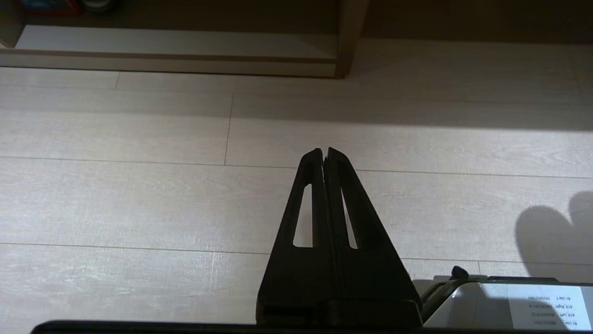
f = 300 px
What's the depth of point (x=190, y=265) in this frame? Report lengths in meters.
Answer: 0.64 m from the camera.
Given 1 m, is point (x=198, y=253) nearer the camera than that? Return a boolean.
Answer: true
